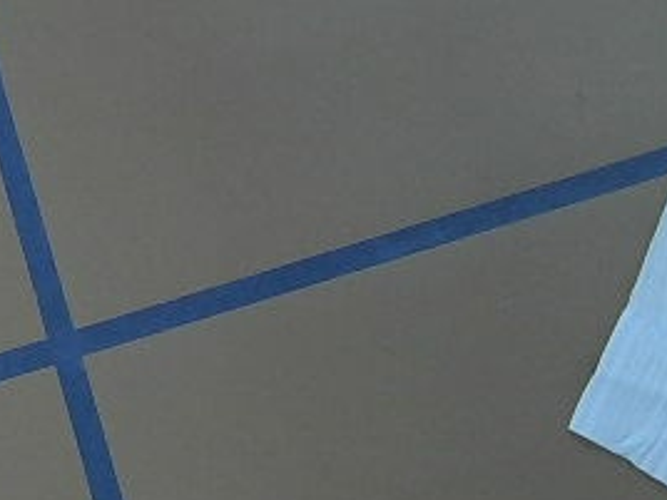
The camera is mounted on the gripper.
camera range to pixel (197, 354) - 403 millimeters
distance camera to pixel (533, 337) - 415 millimeters
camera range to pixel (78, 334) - 402 millimeters
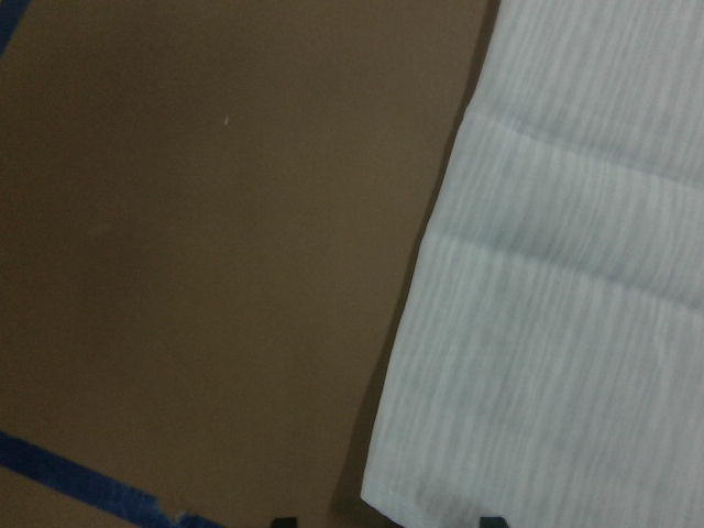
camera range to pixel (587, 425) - 163 millimeters
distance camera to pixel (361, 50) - 184 millimeters
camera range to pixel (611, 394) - 164 millimeters
